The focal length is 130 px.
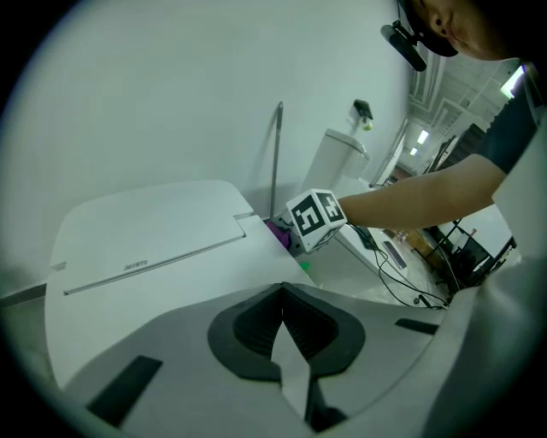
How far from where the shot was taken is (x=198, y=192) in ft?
0.831

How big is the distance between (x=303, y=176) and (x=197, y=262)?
895 millimetres

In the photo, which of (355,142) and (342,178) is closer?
(355,142)

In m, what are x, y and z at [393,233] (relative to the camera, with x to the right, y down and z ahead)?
(1.928, 0.238, 1.743)

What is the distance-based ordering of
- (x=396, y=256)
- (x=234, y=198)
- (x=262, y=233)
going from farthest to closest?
(x=396, y=256), (x=234, y=198), (x=262, y=233)

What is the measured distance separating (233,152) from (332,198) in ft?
1.499

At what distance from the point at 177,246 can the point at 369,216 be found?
32.0 centimetres

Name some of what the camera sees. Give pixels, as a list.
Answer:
- tank (145,231)
- cloth (278,233)

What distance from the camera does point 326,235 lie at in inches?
7.63

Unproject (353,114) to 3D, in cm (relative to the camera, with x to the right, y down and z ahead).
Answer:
(58.6, -82.6, 76.0)

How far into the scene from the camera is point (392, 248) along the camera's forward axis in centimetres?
50.3

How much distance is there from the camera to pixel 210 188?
276 millimetres

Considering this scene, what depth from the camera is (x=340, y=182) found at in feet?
1.477

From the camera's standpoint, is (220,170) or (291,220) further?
(220,170)

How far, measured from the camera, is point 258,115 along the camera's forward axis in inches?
17.15

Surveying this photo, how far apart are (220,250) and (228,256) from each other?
16mm

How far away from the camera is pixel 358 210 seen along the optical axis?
0.728ft

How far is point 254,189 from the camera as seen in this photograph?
0.699 metres
